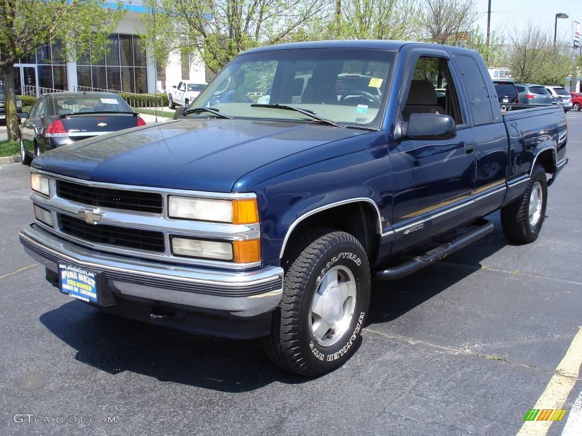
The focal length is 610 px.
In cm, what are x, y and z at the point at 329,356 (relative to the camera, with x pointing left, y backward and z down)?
(-23, -360, 82)

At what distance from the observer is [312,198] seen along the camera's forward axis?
3.33 meters

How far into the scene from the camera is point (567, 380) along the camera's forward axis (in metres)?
3.60

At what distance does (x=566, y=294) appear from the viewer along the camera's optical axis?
5117 mm

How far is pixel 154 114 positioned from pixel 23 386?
24256 millimetres

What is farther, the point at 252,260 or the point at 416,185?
the point at 416,185

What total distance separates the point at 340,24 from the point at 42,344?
1348 cm

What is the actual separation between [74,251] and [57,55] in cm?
1415

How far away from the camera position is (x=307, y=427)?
310 centimetres

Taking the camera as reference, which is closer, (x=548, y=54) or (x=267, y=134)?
(x=267, y=134)

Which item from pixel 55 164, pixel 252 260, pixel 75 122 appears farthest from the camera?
pixel 75 122

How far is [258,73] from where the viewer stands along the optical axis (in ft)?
16.1

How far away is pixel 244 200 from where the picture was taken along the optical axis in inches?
118

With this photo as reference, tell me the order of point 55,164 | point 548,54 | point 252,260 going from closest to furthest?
point 252,260
point 55,164
point 548,54

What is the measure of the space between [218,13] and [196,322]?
12.3 meters

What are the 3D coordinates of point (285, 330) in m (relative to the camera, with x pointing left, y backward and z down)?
(0.03, -3.30, 0.61)

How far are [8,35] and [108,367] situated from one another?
11.5 metres

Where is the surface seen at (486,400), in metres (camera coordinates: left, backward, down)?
(-1.08, -3.36, 1.01)

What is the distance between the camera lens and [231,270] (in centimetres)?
303

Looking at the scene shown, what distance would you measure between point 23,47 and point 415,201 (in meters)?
12.2

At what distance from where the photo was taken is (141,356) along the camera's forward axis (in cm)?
394

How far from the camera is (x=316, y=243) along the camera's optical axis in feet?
11.1
